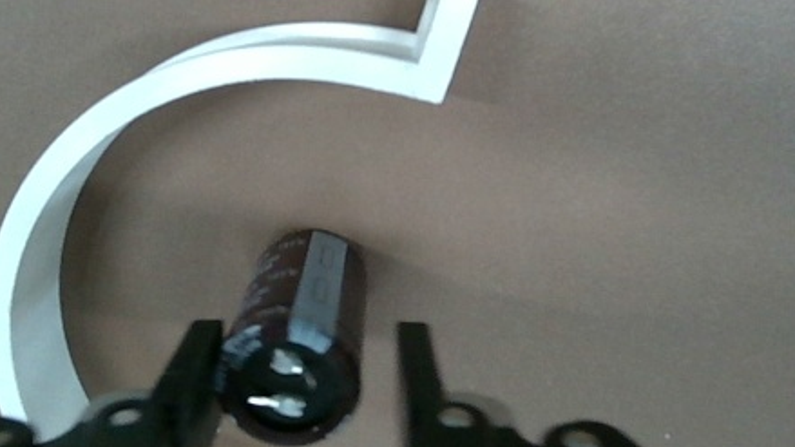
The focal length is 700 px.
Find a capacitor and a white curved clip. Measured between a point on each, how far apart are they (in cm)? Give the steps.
Capacitor: pixel (292, 350), depth ≈ 13.4 cm
White curved clip: pixel (38, 389), depth ≈ 17.7 cm
Difference in the image plane ≈ 7.2 cm
Depth difference = 17.7 − 13.4 = 4.3 cm
Total distance = √(difference in the image plane² + depth difference²) = √(7.2² + 4.3²) = 8.4 cm
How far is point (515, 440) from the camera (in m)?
0.119
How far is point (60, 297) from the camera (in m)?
0.188
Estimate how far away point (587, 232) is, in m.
0.172
